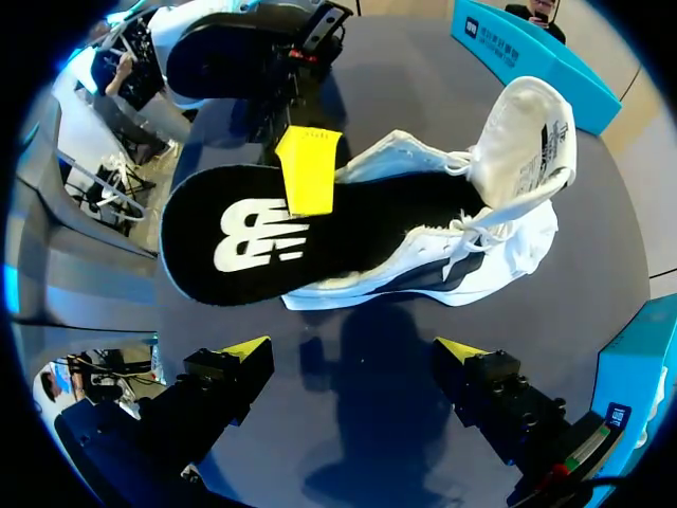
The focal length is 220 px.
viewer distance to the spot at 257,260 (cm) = 9.0
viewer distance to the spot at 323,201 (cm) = 9.6
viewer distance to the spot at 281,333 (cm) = 20.7
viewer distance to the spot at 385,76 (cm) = 27.3
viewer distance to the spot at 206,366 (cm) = 6.0
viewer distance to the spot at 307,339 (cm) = 20.3
